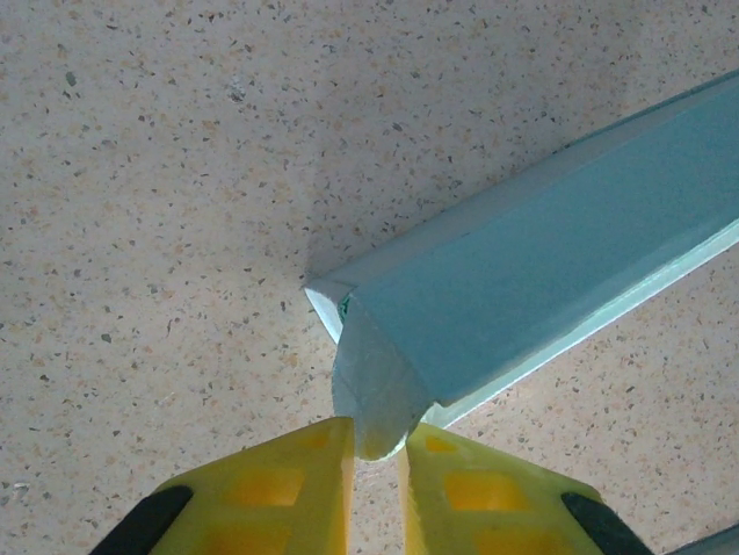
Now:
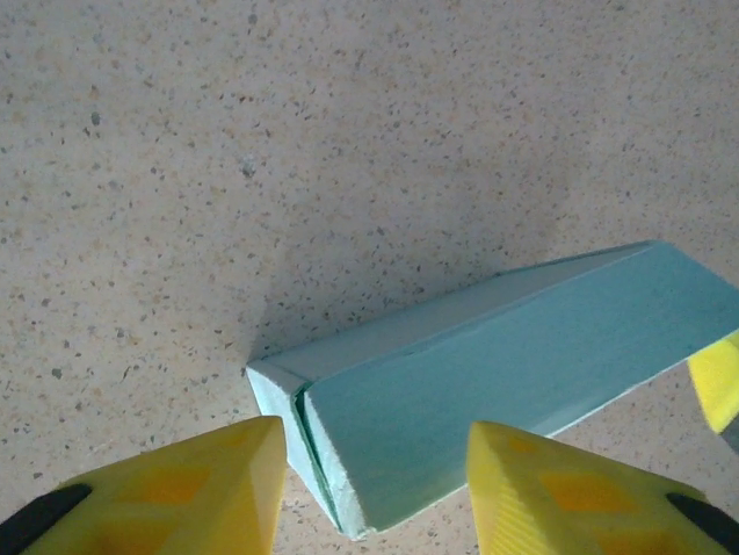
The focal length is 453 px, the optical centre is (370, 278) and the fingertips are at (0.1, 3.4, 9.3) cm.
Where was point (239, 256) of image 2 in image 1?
[250, 187]
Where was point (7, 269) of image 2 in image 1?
[34, 248]
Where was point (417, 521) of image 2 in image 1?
[503, 429]
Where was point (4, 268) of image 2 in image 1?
[31, 248]
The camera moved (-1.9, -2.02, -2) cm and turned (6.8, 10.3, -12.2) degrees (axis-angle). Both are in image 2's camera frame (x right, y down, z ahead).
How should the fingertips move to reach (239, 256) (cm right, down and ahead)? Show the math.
Match in image 1: (250, 187)
Lens distortion: small
Corrected for the turn = (250, 187) rotated by (-6.8, -10.3, 12.2) degrees = (179, 205)
Disparity in x = 179 − 239 = -60 px
Pixels from centre = 179 − 370 = -191 px
Depth = (focal length × move right − pixels from centre × move ahead) / disparity = (453 × (-1.9) − (-191) × (-2)) / (-60) = (-860.7 − 382) / (-60) = -1242.7 / (-60) = 20.7 cm
Right of the camera = (x − centre x) × depth / focal length = (239 − 370) × 20.7 / 453 = -6.0 cm
Down from the camera = (y − centre y) × depth / focal length = (256 − 278) × 20.7 / 453 = -1.0 cm
From the fingertips = (right, down, depth) − fingertips = (-6.0, -1.0, 20.7) − (0.1, 3.4, 9.3) = (-6.1, -4.4, 11.4) cm
Between the fingers? no
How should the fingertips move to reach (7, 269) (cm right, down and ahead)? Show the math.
Match in image 1: (34, 248)
Lens distortion: small
Corrected for the turn = (34, 248) rotated by (-6.8, -10.3, 12.2) degrees = (-96, 210)
Disparity in x = -96 − 7 = -103 px
Pixels from centre = -96 − 370 = -466 px
Depth = (focal length × move right − pixels from centre × move ahead) / disparity = (453 × (-1.9) − (-466) × (-2)) / (-103) = (-860.7 − 932) / (-103) = -1792.7 / (-103) = 17.4 cm
Right of the camera ≈ -14.1 cm
Down from the camera ≈ -0.3 cm
From the fingertips = (right, down, depth) − fingertips = (-14.1, -0.3, 17.4) − (0.1, 3.4, 9.3) = (-14.2, -3.7, 8.1) cm
Between the fingers? no
